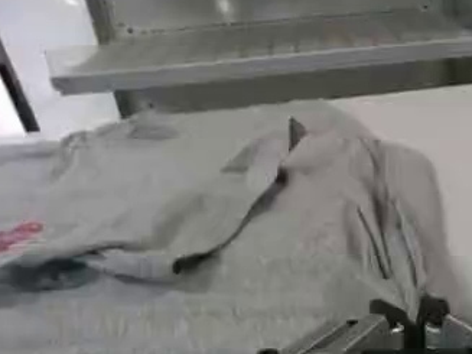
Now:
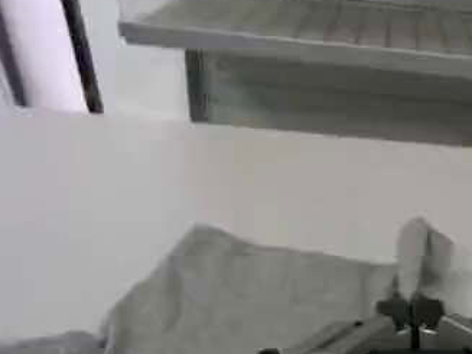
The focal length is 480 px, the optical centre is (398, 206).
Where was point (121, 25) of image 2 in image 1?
[54, 79]
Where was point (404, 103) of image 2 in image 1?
hidden
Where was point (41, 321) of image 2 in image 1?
[83, 224]
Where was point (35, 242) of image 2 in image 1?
[60, 194]
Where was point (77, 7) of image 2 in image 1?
[14, 76]
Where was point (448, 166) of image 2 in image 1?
[343, 109]
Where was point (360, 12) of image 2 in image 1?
[269, 30]
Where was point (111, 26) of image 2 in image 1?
[44, 84]
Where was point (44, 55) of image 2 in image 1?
out of view
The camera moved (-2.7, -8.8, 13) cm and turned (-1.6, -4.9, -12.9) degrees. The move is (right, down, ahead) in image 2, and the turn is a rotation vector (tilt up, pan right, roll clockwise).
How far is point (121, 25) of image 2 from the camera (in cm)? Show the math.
Same point in image 1: (54, 79)
Lens distortion: too large to triangulate
Depth by eye: about 84.0 cm
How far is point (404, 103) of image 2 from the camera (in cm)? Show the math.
Same point in image 1: hidden, so can't triangulate
Depth by eye: about 126.5 cm
